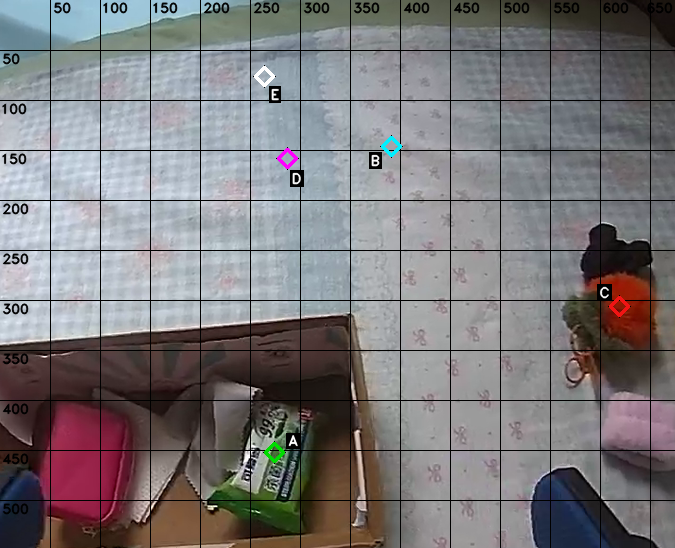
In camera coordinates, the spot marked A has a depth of 16.4 inches.
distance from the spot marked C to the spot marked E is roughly 19.4 inches
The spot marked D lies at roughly 24.7 inches from the camera.
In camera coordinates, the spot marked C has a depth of 17.7 inches.
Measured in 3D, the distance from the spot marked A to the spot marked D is 13.1 inches.
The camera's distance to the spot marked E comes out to 27.5 inches.
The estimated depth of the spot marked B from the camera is 24.5 inches.
